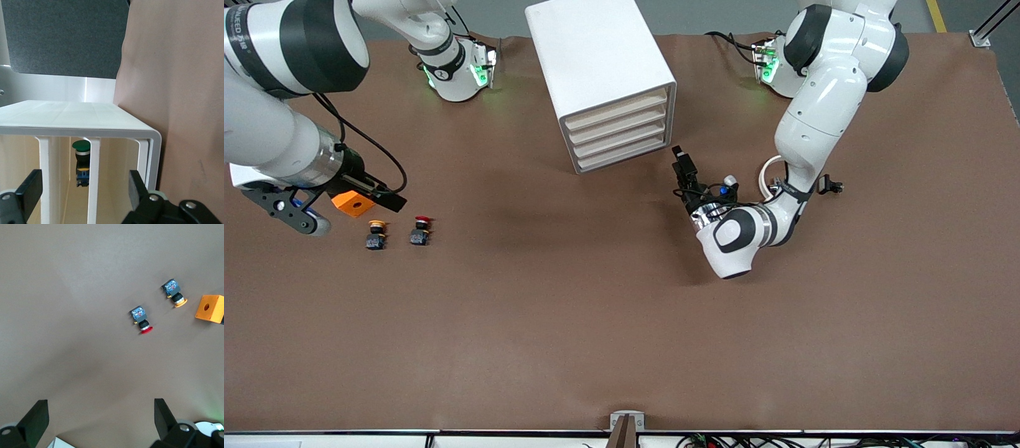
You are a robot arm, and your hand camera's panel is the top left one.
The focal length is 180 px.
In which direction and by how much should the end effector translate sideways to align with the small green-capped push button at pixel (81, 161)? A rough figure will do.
left by 16 mm
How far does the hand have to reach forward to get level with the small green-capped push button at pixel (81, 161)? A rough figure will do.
150 mm
